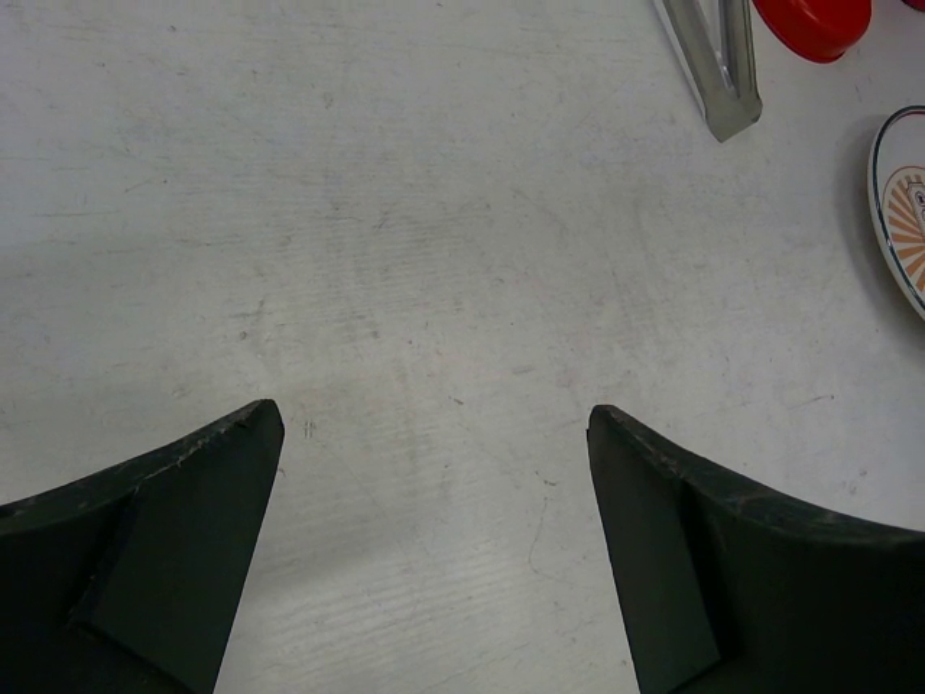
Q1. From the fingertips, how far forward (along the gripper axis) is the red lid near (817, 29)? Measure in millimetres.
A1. 351 mm

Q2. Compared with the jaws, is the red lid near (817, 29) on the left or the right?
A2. right

